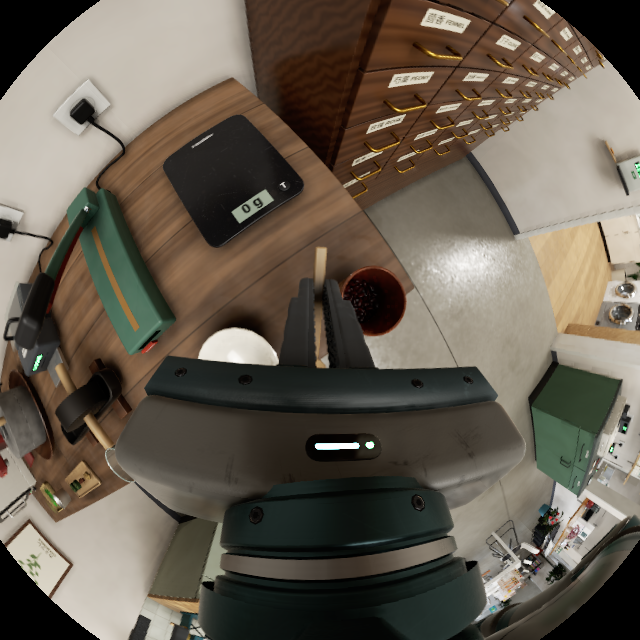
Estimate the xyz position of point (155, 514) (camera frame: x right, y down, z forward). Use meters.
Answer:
(-1.252, 1.480, 1.013)

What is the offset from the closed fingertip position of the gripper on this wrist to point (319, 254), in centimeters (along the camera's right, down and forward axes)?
(0.1, -3.0, -1.4)

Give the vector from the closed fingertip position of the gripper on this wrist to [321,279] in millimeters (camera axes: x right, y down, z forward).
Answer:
(3, -9, -7)

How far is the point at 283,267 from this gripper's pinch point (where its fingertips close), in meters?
0.143

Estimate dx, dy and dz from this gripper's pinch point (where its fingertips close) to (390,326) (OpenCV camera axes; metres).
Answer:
(0.084, 0.033, 0.059)

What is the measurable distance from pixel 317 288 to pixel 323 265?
2.1 centimetres

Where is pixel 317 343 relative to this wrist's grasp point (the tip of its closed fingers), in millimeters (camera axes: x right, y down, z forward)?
(0, 47, 10)

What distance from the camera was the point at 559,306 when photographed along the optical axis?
1.430 meters

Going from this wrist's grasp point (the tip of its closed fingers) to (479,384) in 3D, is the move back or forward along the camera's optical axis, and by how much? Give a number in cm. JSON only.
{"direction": "back", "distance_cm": 13.2}

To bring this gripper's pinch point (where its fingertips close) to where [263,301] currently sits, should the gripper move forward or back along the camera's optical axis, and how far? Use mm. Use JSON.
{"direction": "forward", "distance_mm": 125}

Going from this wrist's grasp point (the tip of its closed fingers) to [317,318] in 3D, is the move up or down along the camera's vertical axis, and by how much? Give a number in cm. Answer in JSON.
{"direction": "down", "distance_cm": 2.4}

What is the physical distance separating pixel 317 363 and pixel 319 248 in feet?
0.353

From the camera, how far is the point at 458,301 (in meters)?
1.279

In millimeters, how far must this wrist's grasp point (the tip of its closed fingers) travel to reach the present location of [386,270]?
96

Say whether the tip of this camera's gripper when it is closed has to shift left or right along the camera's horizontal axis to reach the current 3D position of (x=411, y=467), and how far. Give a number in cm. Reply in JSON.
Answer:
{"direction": "right", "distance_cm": 2.4}

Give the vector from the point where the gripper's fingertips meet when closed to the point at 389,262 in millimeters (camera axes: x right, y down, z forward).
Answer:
(110, -64, 140)

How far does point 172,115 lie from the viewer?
28.0 centimetres

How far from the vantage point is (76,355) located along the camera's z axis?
0.295 meters

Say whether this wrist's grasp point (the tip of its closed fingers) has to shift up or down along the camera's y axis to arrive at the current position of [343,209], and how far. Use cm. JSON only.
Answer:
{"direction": "up", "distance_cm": 14.5}
